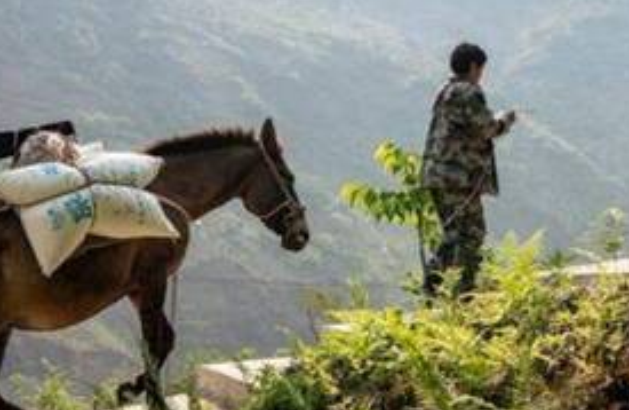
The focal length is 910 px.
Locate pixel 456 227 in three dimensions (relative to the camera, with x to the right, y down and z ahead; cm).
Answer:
(120, 19, 770)

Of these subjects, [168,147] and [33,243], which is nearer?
[33,243]

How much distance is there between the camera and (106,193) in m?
6.50

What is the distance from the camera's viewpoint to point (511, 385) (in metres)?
4.59

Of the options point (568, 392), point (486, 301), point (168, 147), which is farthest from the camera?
point (168, 147)

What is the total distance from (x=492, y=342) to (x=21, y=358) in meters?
82.2

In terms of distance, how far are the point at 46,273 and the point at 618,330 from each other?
368cm

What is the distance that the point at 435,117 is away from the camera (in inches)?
312

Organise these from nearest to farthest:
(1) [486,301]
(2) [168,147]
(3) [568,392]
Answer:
1. (3) [568,392]
2. (1) [486,301]
3. (2) [168,147]

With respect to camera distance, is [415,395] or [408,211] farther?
[408,211]

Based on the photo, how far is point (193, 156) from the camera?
827 cm

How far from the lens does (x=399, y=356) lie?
5316 mm

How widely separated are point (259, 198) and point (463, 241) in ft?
6.70

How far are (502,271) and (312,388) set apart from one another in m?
1.34

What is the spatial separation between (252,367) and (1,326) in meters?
1.77

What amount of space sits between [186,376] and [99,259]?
43.2 inches

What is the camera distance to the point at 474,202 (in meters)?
7.74

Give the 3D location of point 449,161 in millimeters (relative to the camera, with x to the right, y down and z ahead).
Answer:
(1161, -377, 7749)

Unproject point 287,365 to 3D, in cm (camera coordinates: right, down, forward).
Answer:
(-18, 110, 651)

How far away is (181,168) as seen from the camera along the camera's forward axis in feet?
26.8

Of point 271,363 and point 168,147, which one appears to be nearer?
point 271,363

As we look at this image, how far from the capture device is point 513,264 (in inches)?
213

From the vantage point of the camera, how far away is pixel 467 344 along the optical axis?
488 centimetres
